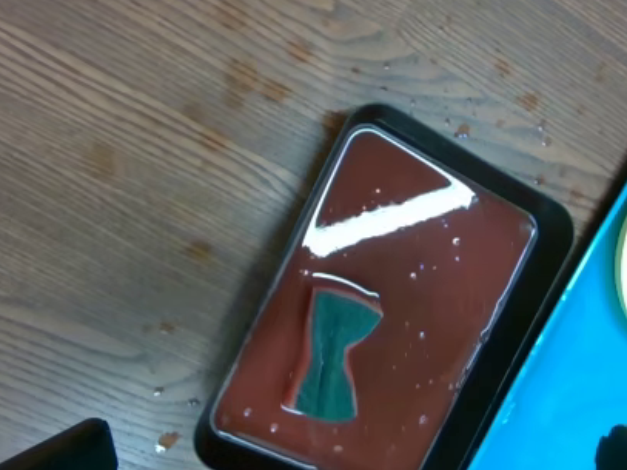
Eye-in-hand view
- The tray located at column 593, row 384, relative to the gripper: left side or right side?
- right
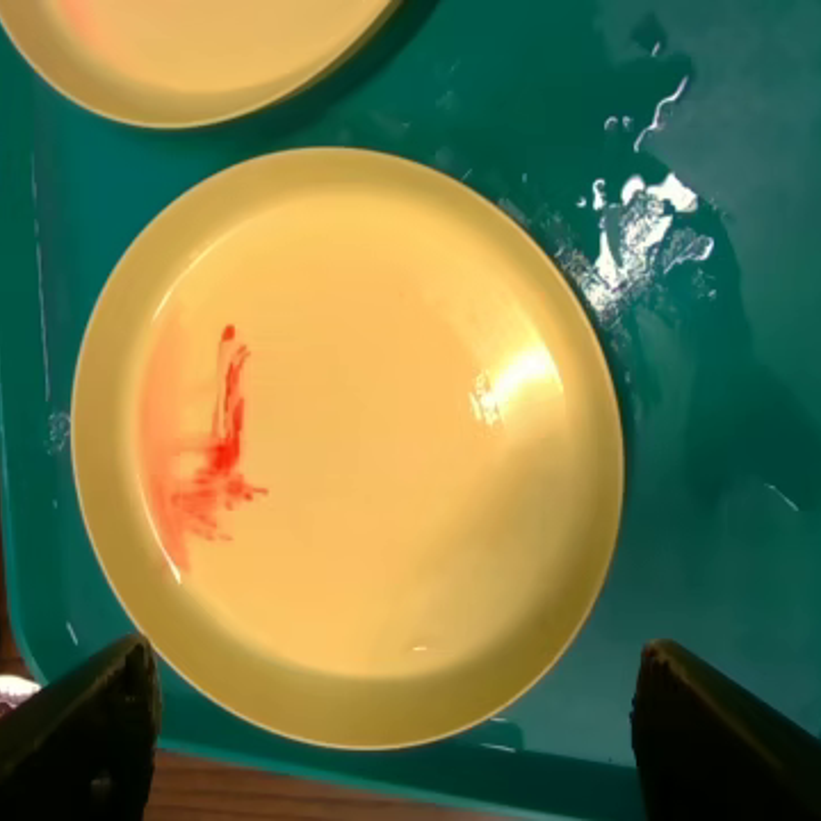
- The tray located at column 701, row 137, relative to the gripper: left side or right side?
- right
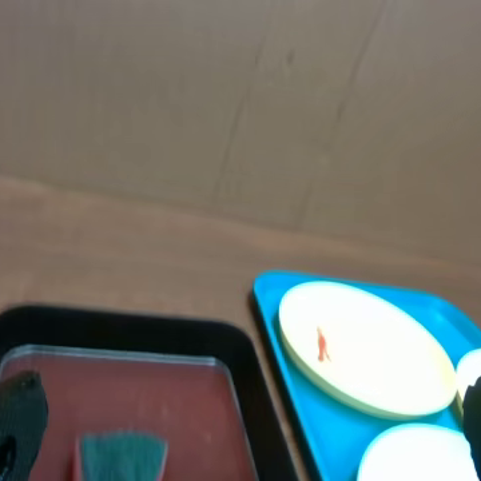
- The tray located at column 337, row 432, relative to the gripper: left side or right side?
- right
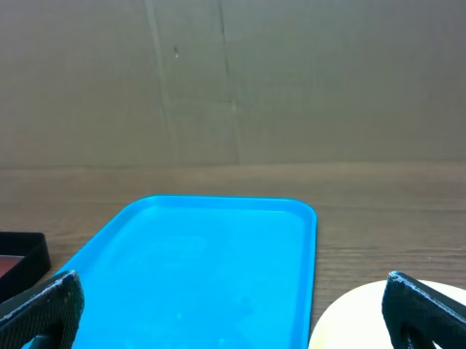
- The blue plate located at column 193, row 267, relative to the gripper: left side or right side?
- left
